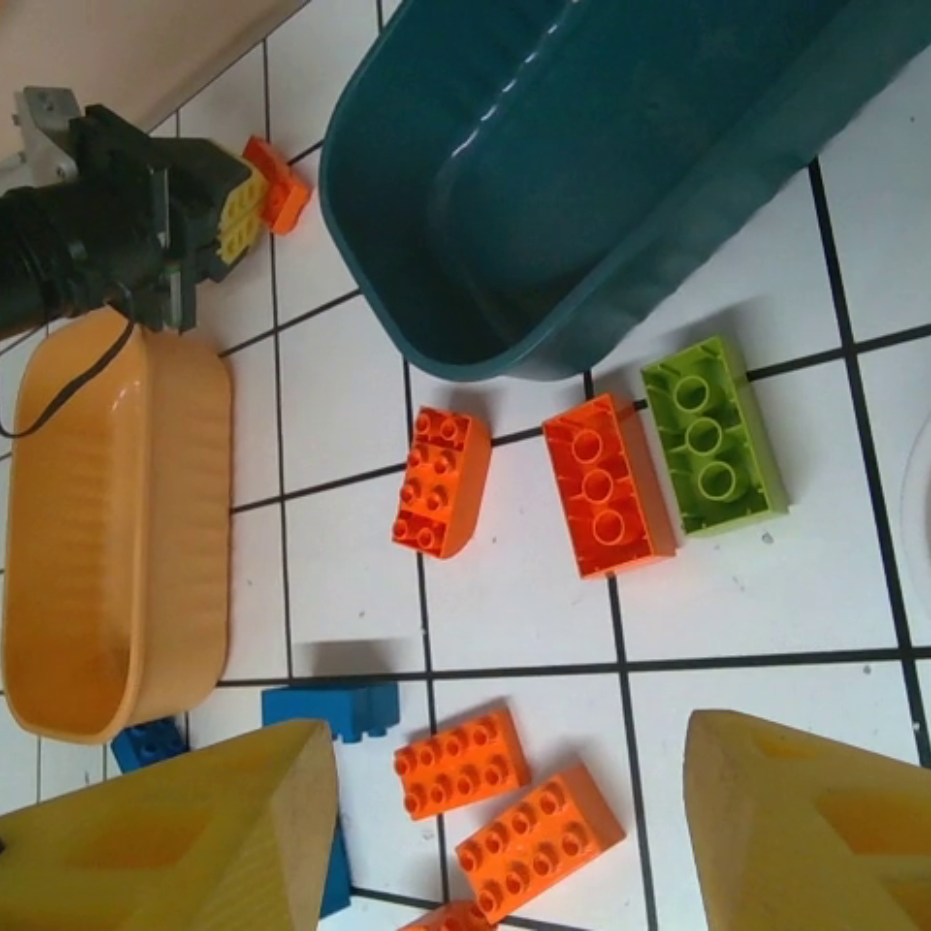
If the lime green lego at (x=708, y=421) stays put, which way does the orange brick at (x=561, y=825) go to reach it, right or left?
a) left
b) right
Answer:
b
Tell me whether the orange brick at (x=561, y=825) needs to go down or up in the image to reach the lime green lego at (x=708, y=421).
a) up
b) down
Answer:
a
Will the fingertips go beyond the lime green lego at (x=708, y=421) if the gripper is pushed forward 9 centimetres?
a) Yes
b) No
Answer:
b
